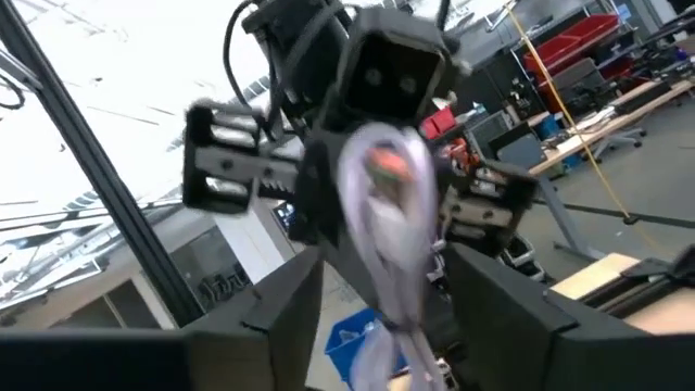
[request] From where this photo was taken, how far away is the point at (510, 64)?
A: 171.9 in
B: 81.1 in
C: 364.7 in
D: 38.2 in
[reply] A
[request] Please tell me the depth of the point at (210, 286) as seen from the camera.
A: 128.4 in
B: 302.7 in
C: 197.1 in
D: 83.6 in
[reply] C
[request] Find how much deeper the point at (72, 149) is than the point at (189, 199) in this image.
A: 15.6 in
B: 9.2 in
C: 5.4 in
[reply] A
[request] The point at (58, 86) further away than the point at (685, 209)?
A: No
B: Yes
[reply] A
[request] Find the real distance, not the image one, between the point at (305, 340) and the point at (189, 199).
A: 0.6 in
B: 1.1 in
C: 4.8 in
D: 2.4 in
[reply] C
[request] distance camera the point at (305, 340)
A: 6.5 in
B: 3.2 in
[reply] B
